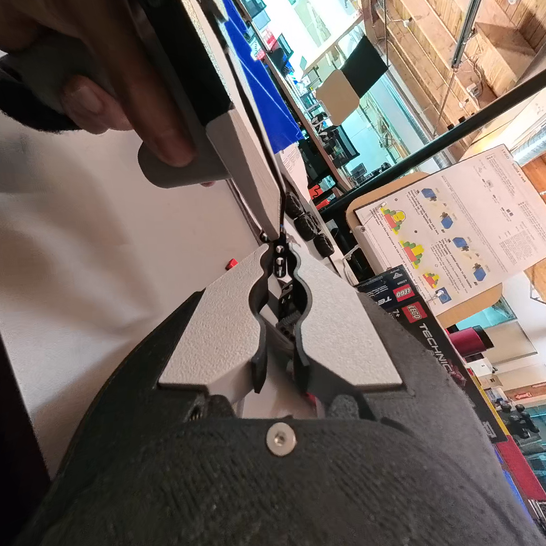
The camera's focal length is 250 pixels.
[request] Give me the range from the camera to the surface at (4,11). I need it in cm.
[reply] 9.8 cm
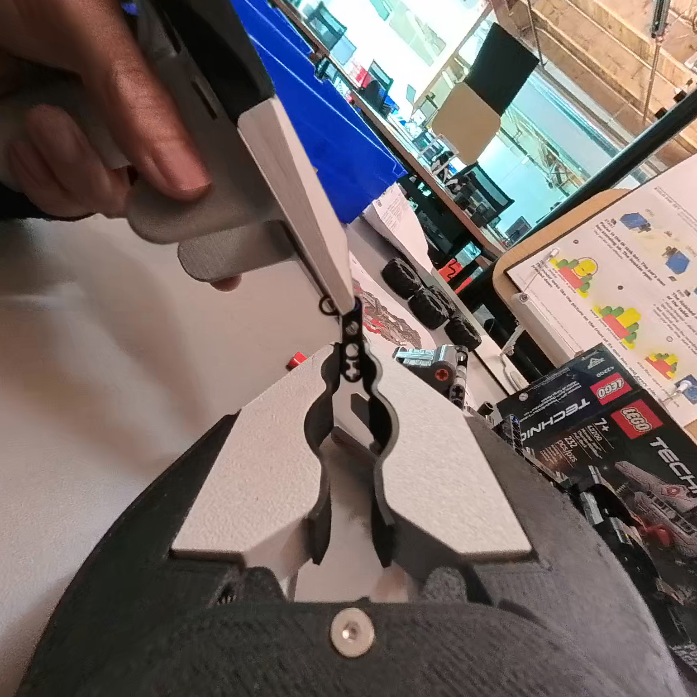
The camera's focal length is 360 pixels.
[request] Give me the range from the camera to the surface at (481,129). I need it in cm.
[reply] 183.7 cm
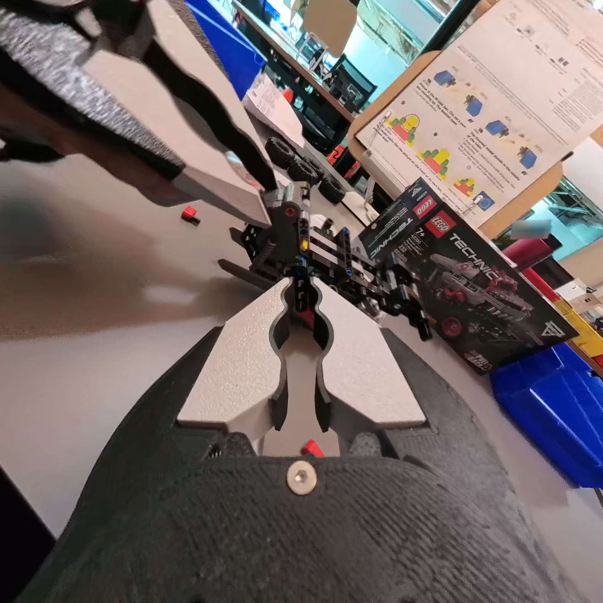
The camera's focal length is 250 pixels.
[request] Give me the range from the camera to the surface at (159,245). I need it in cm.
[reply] 19.9 cm
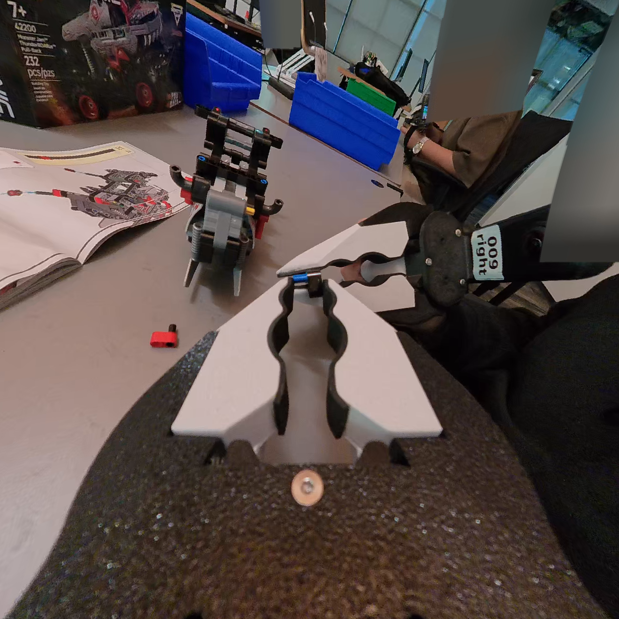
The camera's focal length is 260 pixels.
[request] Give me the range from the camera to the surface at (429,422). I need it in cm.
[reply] 6.6 cm
